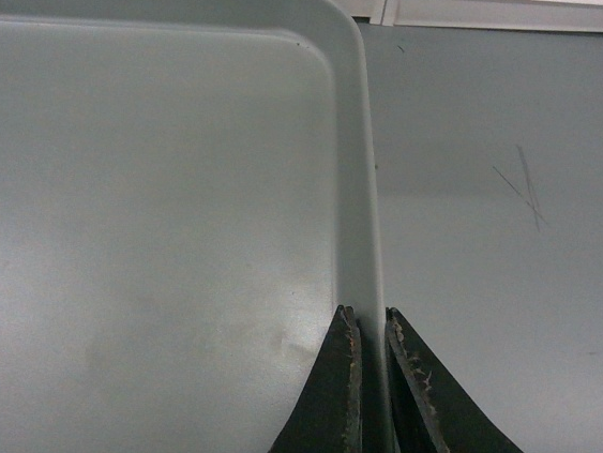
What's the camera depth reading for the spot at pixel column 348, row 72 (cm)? approx. 13.8cm
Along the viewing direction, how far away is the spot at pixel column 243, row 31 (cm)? approx. 14.9cm
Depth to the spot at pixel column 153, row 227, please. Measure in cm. approx. 11.8cm
